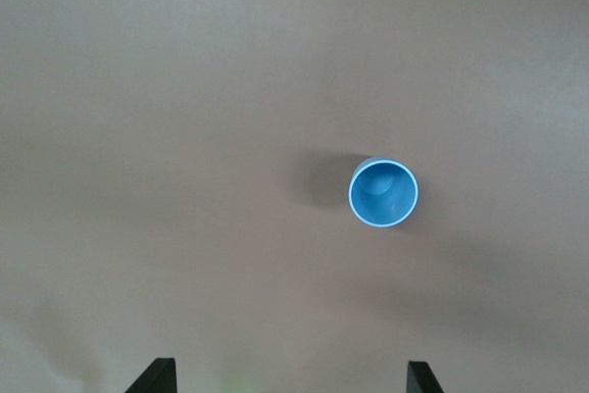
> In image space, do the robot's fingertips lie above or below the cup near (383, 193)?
below
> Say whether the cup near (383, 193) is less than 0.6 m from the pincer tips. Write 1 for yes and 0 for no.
1
